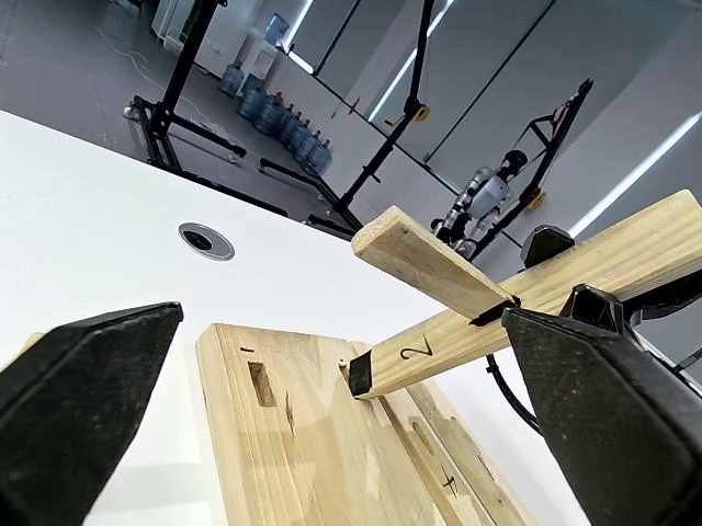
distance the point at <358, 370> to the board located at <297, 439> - 0.081 m
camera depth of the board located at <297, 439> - 0.203 m
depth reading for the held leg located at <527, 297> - 0.197 m
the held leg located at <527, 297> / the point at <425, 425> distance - 0.161 m
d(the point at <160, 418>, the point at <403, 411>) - 0.190 m
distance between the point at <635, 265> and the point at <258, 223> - 0.403 m
